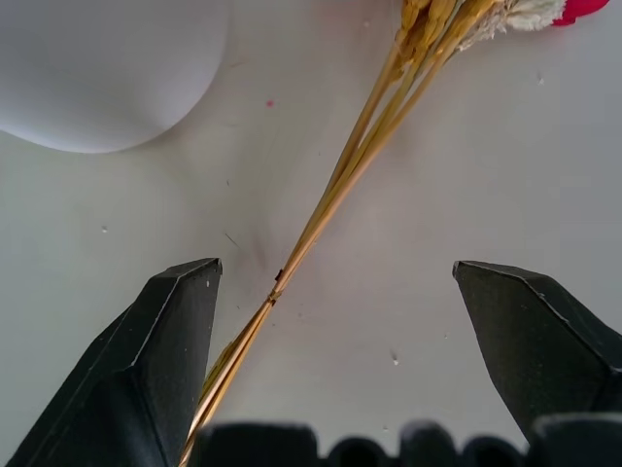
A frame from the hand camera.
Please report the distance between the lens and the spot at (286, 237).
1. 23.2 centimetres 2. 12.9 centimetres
2
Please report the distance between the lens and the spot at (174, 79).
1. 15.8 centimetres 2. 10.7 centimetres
2
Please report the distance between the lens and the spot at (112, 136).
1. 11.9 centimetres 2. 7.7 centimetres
1
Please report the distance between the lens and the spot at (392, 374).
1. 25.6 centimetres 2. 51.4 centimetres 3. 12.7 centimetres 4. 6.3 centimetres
3
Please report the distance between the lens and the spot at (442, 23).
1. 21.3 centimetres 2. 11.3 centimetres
2
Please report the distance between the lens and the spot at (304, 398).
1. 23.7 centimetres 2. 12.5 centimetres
2
